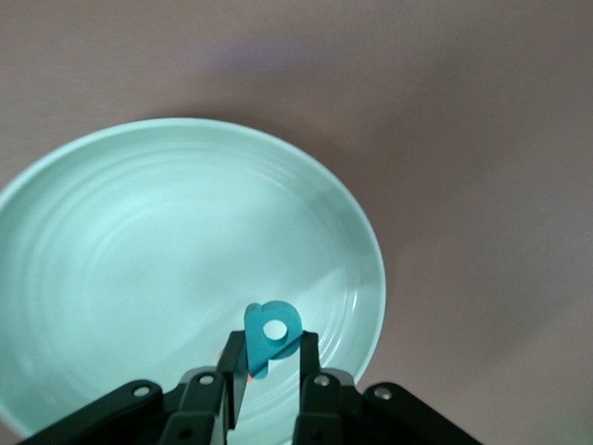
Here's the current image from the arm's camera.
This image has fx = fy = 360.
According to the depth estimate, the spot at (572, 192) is 23.3 centimeters from the camera.
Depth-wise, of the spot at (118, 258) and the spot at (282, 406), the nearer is the spot at (118, 258).
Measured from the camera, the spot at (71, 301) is 18.1 centimeters away.
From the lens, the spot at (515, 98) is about 20.5 centimeters away.
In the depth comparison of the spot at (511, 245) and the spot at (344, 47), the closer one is the spot at (344, 47).
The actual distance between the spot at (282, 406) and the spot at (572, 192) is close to 23.3 centimeters.
